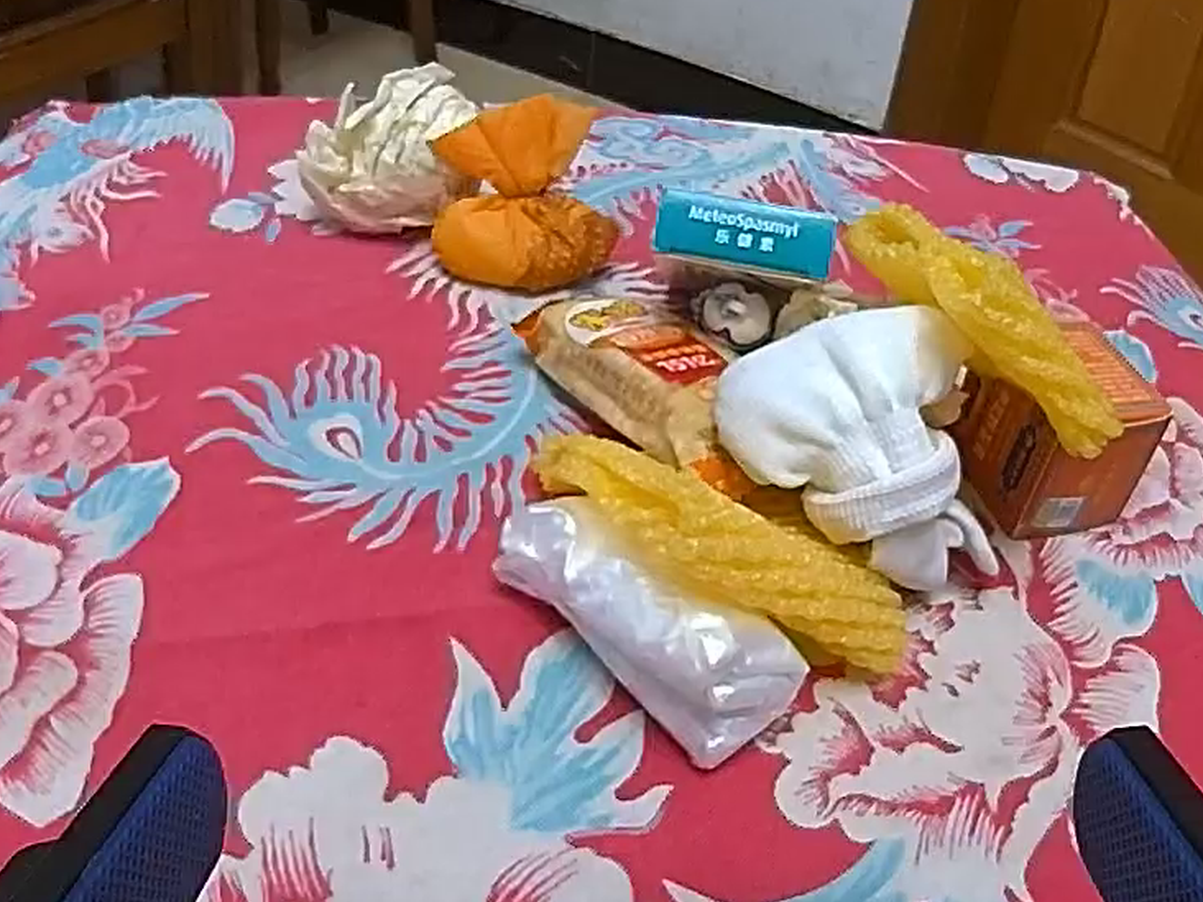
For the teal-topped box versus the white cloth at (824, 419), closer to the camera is the white cloth.
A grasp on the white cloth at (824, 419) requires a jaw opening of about 0.050 m.
